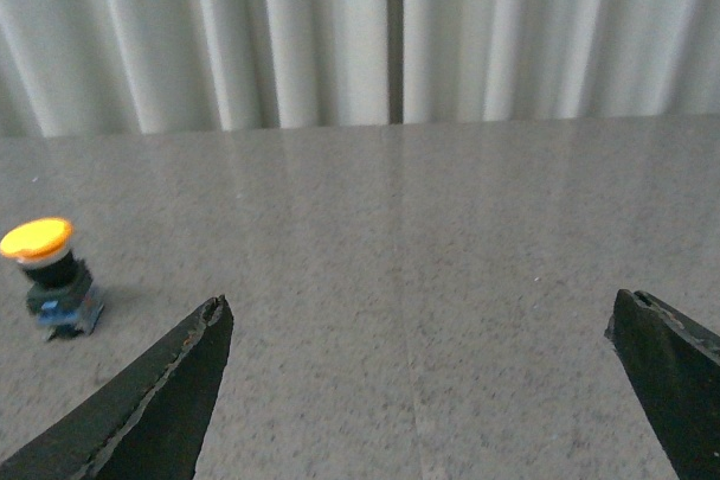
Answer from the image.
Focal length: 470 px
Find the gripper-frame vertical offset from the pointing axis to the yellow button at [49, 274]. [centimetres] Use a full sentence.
The up/down offset of the yellow button at [49, 274] from the tool axis, in gripper coordinates, is 11.8 cm down.
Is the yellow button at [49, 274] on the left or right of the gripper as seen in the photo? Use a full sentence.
From the hand's current position, the yellow button at [49, 274] is to the left.
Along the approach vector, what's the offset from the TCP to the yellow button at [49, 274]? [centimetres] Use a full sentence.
Projected onto the approach axis, the distance from the fingertips to the yellow button at [49, 274] comes to 15.6 cm.
